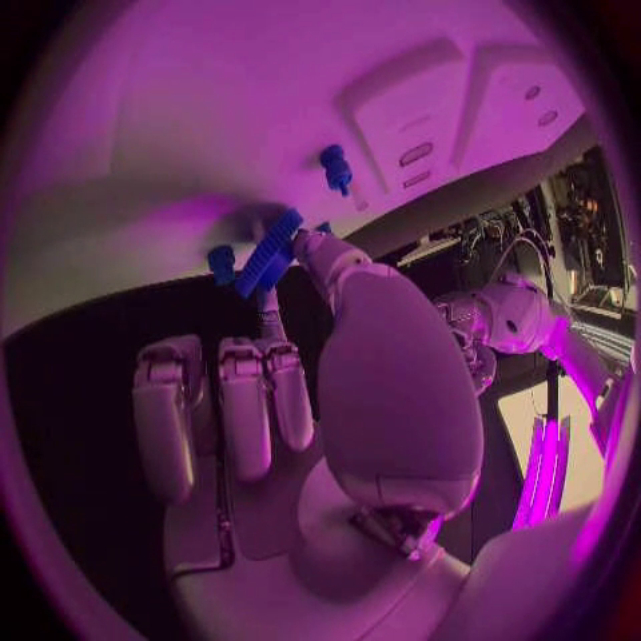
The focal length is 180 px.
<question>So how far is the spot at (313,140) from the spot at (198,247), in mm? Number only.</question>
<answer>91</answer>
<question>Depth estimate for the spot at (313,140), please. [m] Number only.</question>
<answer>0.07</answer>
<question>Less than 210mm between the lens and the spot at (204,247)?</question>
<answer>Yes</answer>
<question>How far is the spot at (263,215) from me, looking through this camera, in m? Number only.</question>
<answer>0.11</answer>
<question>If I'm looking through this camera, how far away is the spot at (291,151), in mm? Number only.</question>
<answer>68</answer>
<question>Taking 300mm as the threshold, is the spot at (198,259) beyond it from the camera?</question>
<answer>No</answer>
